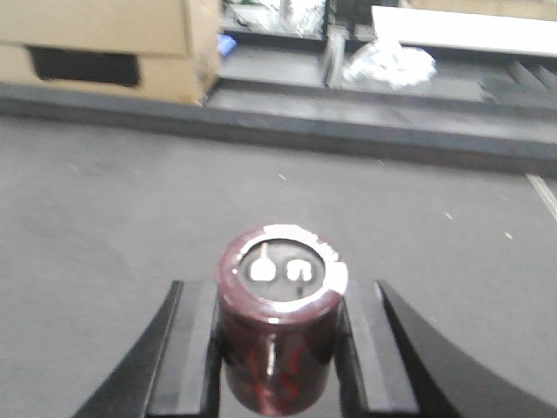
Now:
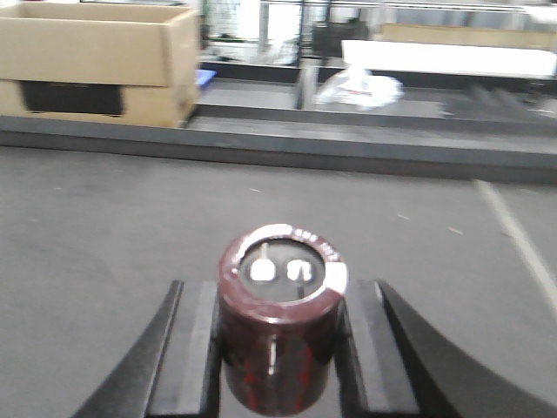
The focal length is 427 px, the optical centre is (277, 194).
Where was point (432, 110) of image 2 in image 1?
[472, 91]
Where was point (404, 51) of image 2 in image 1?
[438, 24]
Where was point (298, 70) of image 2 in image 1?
[324, 42]
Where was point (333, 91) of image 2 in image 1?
[362, 65]
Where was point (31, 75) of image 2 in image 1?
[40, 40]
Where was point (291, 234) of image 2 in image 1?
moved
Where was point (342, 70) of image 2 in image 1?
[372, 41]
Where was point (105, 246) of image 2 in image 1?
[121, 234]
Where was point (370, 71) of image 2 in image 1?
[401, 44]
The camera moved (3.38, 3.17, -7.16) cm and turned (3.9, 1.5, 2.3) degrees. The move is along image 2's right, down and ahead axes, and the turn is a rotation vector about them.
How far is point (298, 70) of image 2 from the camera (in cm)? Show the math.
Match in image 1: (324, 42)
Lens distortion: small
Corrected for the turn = (324, 42) rotated by (-3.9, -1.5, -2.3) degrees = (306, 73)
Disparity in x = 306 - 298 = 8 px, too small to triangulate
Depth by eye: about 185.6 cm
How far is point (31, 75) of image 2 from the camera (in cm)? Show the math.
Match in image 1: (40, 40)
Lens distortion: small
Corrected for the turn = (40, 40) rotated by (-3.9, -1.5, -2.3) degrees = (25, 80)
Disparity in x = 25 - 31 = -6 px, too small to triangulate
Depth by eye: about 97.3 cm
